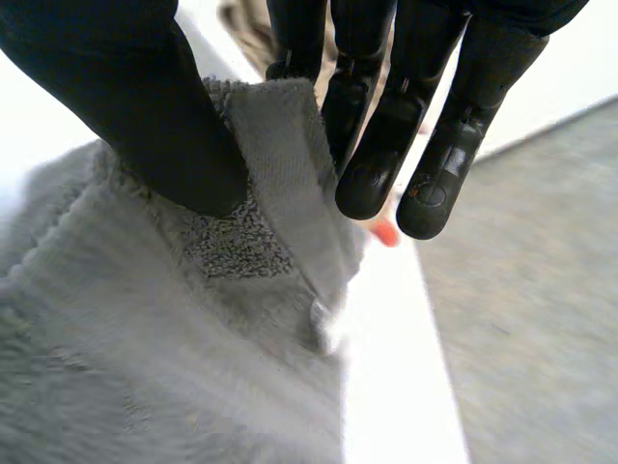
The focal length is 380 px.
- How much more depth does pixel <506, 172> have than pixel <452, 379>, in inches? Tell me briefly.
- About 6.2 inches further away.
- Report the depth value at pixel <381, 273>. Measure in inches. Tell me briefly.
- It's about 19.8 inches away.
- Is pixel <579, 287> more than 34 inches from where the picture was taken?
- No
